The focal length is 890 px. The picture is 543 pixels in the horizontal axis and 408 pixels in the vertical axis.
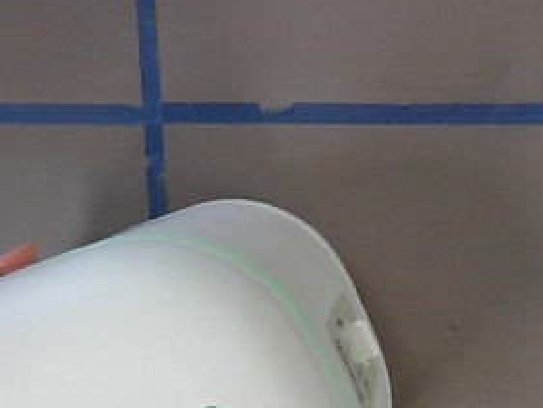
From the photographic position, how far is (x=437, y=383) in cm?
45.5

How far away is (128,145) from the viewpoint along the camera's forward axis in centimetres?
47.2

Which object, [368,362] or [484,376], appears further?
[484,376]

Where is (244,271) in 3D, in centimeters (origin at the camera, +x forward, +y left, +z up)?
(30.4, 0.9, -2.3)

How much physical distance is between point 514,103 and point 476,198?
50mm

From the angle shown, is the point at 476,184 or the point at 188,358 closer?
the point at 188,358

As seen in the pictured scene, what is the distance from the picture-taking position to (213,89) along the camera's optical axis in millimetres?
458

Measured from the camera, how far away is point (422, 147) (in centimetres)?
43.9

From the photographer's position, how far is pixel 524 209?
43.2cm

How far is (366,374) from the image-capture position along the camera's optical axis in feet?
1.21

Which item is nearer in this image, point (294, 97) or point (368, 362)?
point (368, 362)

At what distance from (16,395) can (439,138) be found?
23.6 cm

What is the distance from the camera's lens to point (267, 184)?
1.506ft

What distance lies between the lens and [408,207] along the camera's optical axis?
1.460ft

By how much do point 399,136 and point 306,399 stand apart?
185 mm

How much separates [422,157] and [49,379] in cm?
22.1

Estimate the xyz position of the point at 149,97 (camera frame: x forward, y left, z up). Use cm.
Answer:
(46.6, 6.0, 5.3)

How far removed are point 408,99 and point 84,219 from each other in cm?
18.0

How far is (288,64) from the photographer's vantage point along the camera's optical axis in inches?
17.64

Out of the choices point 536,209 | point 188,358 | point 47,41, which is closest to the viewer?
point 188,358

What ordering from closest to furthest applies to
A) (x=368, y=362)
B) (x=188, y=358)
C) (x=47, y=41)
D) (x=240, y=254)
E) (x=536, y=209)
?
(x=188, y=358) < (x=240, y=254) < (x=368, y=362) < (x=536, y=209) < (x=47, y=41)

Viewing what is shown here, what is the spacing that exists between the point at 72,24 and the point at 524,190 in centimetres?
23.8

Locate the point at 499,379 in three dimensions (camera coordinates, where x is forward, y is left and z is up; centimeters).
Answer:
(44.8, -11.7, -9.1)
